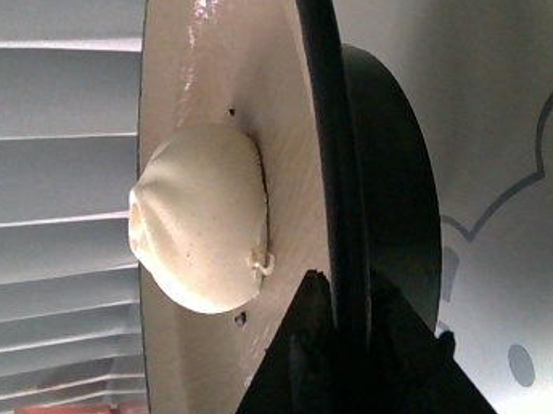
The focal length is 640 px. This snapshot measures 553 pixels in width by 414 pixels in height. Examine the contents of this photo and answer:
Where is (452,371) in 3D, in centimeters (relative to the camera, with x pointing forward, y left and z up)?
(7.6, -2.0, -1.9)

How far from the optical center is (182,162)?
0.175m

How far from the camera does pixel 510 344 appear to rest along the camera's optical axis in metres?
0.155

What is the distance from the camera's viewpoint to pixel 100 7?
0.373 meters

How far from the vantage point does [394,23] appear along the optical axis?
0.646ft

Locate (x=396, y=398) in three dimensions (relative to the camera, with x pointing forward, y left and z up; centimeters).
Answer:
(7.3, -1.3, -2.1)

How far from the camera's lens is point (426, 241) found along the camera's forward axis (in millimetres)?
130

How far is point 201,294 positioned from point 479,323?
7.3 cm

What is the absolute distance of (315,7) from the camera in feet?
0.265

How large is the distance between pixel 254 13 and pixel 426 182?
2.79 inches

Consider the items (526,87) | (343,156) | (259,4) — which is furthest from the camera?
(259,4)

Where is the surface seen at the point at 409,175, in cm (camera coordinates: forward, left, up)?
(12.9, -2.7, 0.6)

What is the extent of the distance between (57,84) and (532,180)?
38.2cm

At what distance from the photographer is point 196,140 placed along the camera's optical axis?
18.0cm

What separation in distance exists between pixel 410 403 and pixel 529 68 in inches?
3.87

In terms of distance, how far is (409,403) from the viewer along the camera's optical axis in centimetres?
7.1

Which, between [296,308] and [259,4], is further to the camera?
[259,4]

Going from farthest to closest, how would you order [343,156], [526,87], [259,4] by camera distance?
1. [259,4]
2. [526,87]
3. [343,156]

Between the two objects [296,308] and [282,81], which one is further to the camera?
[282,81]

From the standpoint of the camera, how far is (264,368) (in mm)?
78

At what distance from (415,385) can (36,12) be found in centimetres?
35.6

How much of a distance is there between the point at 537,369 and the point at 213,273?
0.082 m
